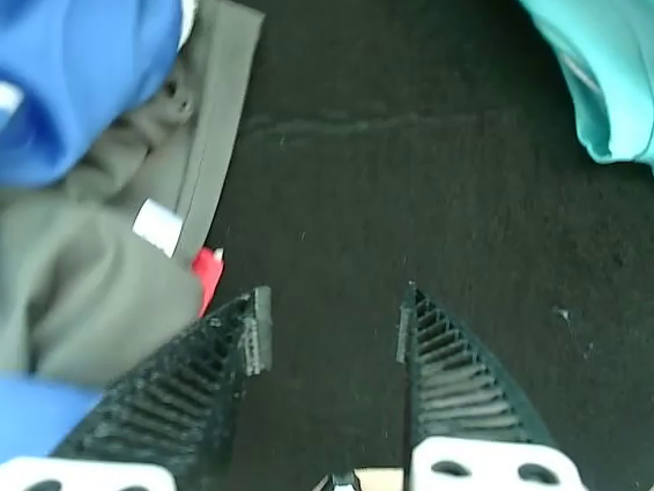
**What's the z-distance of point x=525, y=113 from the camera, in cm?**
Around 23.2 cm.

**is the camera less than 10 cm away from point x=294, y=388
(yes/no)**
no

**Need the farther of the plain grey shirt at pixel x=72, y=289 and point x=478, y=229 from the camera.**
That would be point x=478, y=229.

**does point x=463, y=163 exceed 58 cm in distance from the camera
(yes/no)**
no

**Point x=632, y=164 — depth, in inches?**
The camera is 9.2 in from point x=632, y=164.

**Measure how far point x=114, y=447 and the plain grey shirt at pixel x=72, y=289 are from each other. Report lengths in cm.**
Estimated: 10.1 cm.

